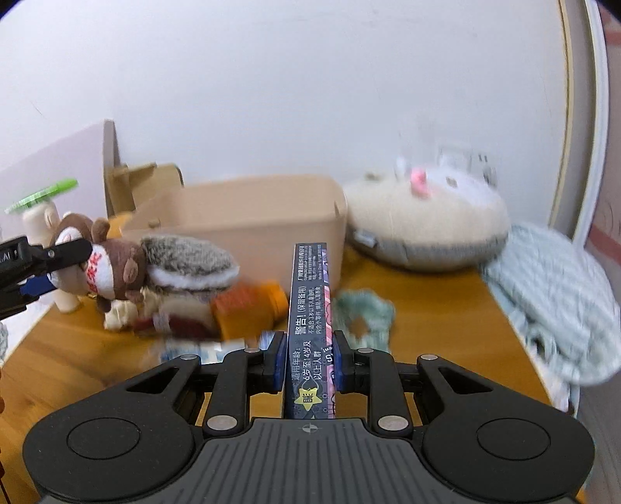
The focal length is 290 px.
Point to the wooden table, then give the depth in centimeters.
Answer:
(78, 368), 25.8 centimeters

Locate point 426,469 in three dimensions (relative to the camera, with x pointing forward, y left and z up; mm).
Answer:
(42, -22, -38)

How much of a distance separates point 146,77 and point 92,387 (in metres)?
0.657

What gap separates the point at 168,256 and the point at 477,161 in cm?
64.3

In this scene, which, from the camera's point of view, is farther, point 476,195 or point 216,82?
point 216,82

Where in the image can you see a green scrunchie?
[363,314]

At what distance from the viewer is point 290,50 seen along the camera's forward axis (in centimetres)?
46.5

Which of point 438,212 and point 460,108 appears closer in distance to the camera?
point 438,212

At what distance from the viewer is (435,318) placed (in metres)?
0.330

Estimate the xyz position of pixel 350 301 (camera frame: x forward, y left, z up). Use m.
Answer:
(0.293, -0.040, -0.031)

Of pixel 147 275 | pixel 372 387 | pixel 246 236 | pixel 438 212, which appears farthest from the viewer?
pixel 438 212

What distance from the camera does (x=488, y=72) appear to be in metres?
0.435

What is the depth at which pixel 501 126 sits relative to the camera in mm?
499

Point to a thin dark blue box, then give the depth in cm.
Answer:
[309, 310], 12.9 cm

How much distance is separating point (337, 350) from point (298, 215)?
1.332 ft

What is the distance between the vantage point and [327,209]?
46.8 centimetres

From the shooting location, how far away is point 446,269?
38.4cm

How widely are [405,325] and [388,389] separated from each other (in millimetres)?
269

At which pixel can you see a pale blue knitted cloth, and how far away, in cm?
(555, 302), 32.5 cm

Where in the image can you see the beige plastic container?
[248, 217]

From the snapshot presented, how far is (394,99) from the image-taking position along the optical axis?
50.8 centimetres

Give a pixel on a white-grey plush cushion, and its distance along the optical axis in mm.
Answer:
(423, 229), 346 mm

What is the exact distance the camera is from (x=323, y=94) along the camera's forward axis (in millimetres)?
516
